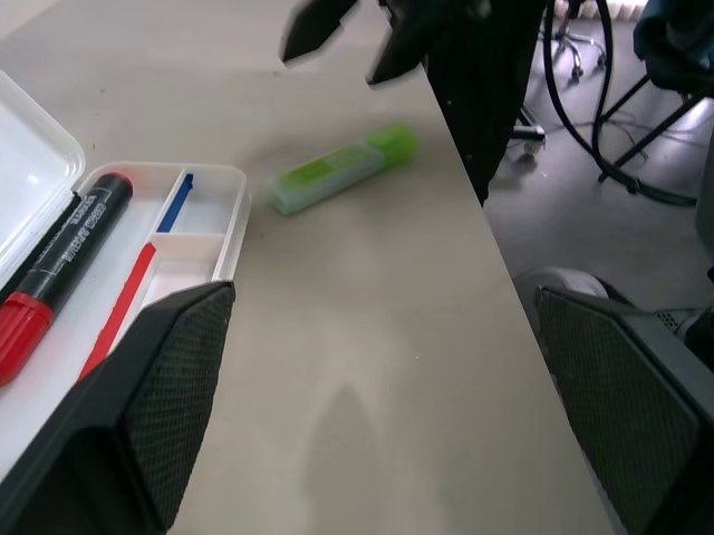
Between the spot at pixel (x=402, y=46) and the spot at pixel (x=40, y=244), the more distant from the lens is the spot at pixel (x=402, y=46).
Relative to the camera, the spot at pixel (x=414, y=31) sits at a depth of 23.1 cm.
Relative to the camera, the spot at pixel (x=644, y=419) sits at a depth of 6.6 cm.
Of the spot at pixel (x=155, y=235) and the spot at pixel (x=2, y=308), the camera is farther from the spot at pixel (x=155, y=235).
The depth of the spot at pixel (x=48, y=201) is 21.0 cm.
